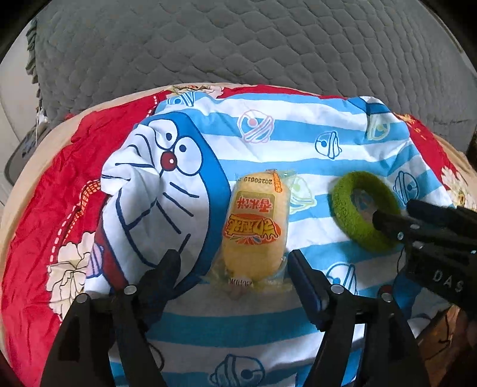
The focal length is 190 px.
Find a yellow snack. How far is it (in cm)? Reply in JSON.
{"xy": [255, 227], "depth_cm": 11.1}
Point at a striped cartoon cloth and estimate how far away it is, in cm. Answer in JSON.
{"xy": [169, 179], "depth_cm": 15.5}
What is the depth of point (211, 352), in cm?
8.6
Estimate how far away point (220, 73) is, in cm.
31.8
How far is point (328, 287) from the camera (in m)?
0.07
